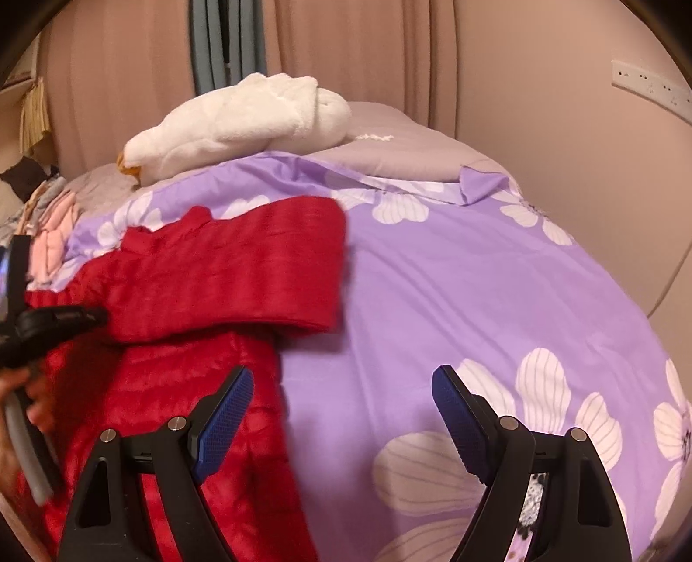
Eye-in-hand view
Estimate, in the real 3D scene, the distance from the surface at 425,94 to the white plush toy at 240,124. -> 109.0cm or so.
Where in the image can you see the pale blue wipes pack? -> I don't see any pale blue wipes pack in this image.
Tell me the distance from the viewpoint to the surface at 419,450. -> Somewhere near 14.9cm.
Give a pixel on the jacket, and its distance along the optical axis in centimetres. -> 181,347, 19.7cm
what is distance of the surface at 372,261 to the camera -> Its depth is about 31.3cm.
